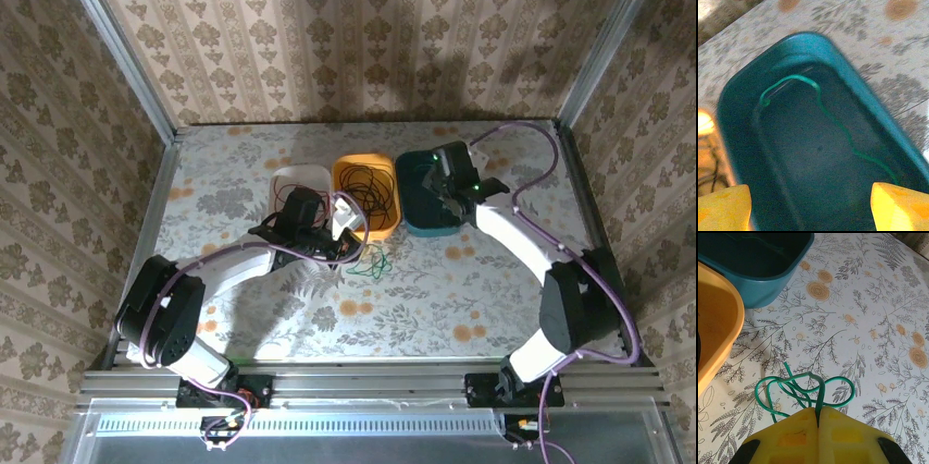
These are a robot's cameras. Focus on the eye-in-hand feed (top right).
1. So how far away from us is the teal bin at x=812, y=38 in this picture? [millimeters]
It's 231 millimeters away.
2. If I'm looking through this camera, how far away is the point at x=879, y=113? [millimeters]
195 millimeters or so.
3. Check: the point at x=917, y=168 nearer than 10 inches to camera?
yep
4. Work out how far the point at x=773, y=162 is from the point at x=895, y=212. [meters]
~0.22 meters
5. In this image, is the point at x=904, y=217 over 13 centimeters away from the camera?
nope
